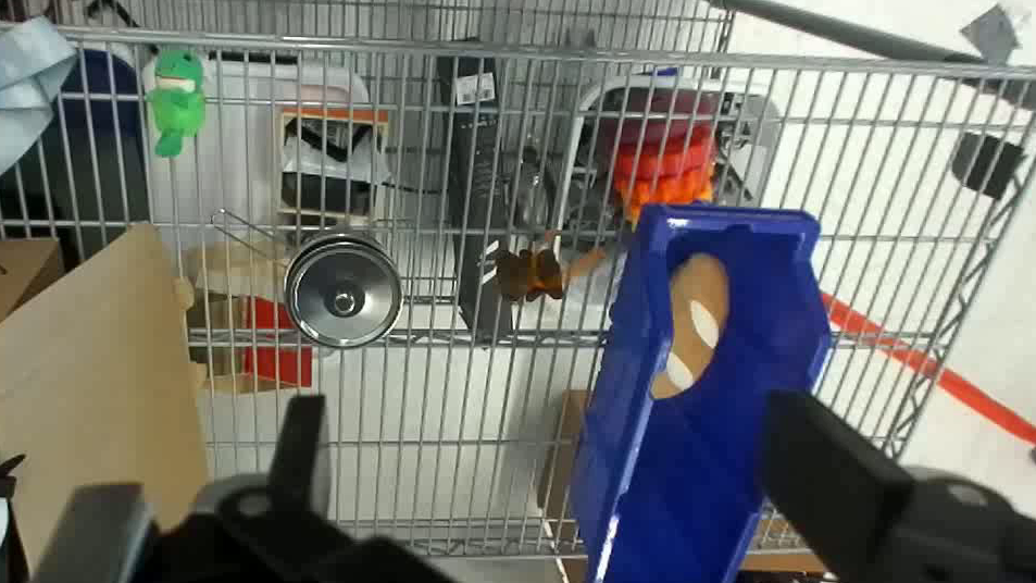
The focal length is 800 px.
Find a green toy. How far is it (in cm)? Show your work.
Location: (177, 103)
Edges: (148, 103), (206, 103)
Size in the image = 206 − 148 = 58 px
Actual size ≈ 4.1 cm
Depth = focal length × actual size / size in the image = 800 × 4.1 / 58 = 56.6 cm
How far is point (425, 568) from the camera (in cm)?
9.4
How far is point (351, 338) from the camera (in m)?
0.698
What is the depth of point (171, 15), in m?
1.187
